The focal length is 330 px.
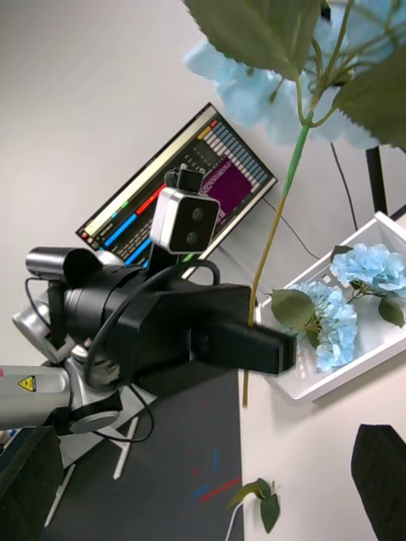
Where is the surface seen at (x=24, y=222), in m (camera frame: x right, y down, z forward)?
(-1.217, -0.344, 2.314)

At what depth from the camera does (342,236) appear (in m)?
2.289

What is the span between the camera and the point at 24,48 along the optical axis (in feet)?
6.454

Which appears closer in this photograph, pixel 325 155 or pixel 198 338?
pixel 198 338

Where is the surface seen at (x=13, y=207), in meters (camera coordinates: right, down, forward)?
(-1.283, -0.445, 2.282)

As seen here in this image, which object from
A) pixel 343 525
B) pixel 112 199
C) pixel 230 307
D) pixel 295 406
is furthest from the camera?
pixel 112 199

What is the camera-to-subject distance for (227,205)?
193.9cm

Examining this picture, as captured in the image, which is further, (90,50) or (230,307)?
(90,50)

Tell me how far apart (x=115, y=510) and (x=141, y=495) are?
30.2 cm

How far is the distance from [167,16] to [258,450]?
7.160 feet

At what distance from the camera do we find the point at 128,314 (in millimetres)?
206

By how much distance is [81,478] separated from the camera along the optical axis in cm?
314.9

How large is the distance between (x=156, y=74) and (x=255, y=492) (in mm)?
2120

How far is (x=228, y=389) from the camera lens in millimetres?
2339

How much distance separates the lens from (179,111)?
2038 mm

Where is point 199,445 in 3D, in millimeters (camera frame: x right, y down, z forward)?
(3, 1129, 2150)

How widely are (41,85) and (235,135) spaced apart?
1246mm

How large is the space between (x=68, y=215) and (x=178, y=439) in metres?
1.772

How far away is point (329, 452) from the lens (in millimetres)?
554

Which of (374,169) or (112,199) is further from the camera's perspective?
(112,199)

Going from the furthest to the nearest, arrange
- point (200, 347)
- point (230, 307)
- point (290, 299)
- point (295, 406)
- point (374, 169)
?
point (374, 169), point (290, 299), point (295, 406), point (230, 307), point (200, 347)

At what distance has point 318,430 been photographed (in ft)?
1.975

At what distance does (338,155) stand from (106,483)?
3046 mm
